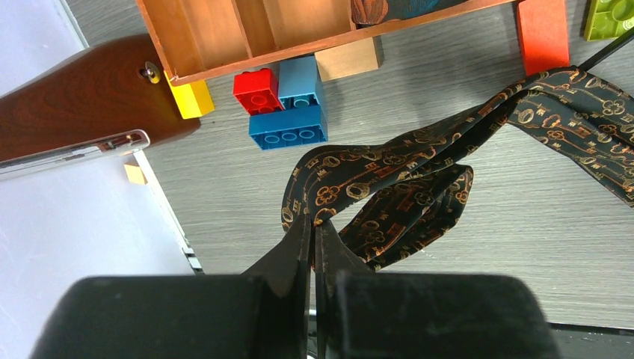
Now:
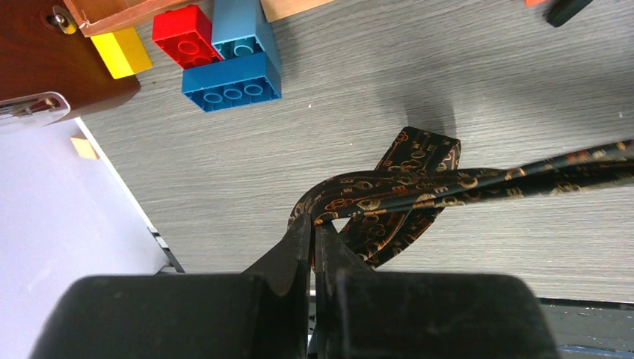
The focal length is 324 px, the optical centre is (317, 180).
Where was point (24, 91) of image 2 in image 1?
[117, 129]
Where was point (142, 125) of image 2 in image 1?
[196, 156]
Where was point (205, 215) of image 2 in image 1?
[242, 237]
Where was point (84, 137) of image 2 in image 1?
[137, 164]
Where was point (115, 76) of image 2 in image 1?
[184, 117]
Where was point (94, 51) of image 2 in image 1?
[170, 97]
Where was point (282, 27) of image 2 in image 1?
[332, 84]
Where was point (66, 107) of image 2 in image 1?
[146, 142]
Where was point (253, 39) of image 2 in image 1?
[312, 95]
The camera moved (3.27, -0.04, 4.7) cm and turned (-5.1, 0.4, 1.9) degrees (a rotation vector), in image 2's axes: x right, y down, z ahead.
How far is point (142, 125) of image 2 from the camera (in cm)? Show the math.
In image 1: (196, 156)
Lens distortion: small
With the camera's turn undone = (196, 156) rotated by (5.1, -0.4, -1.9) degrees = (191, 131)
Disparity in x = 191 - 142 = 49 px
Pixels from centre = 191 - 317 = -126 px
Depth = (focal length × move right - pixels from centre × move ahead) / disparity = (324 × 3.27 - (-126) × 4.7) / 49 = (1059.48 - (-592.2)) / 49 = 1651.68 / 49 = 33.7 cm
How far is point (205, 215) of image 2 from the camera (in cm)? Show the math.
In image 1: (242, 237)
Lens distortion: small
With the camera's turn undone = (242, 237) rotated by (5.1, -0.4, -1.9) degrees = (242, 210)
Disparity in x = 242 - 205 = 37 px
Pixels from centre = 242 - 317 = -75 px
Depth = (focal length × move right - pixels from centre × move ahead) / disparity = (324 × 3.27 - (-75) × 4.7) / 37 = (1059.48 - (-352.5)) / 37 = 1411.98 / 37 = 38.2 cm
